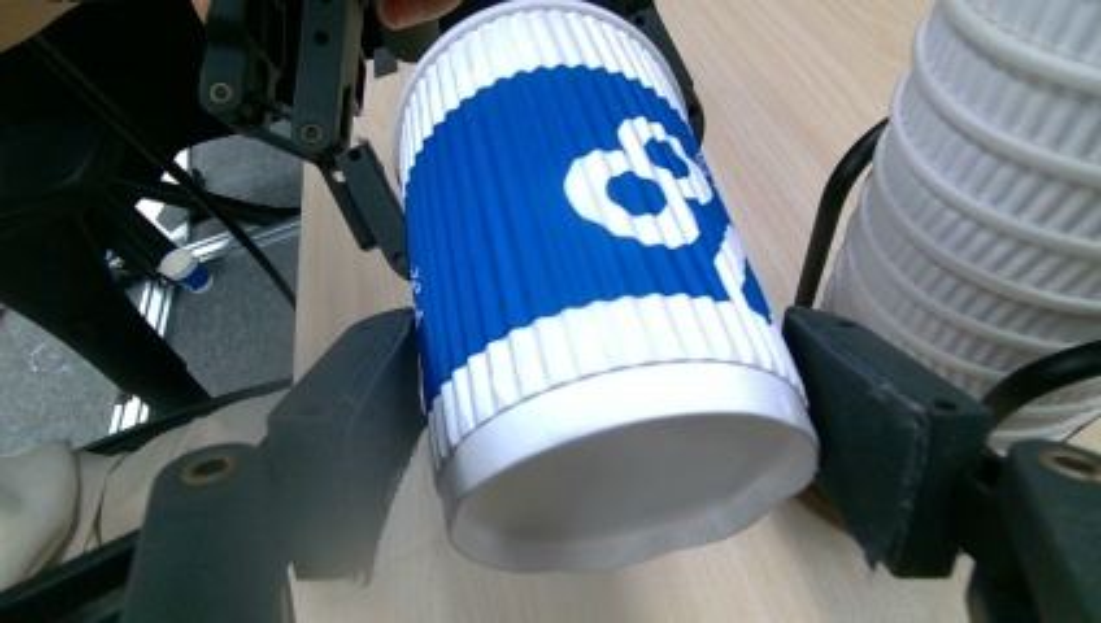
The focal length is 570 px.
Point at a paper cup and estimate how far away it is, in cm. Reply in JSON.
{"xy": [624, 439], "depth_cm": 6.6}
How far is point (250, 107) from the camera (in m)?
0.139
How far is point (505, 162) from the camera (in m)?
0.085
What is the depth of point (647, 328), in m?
0.069
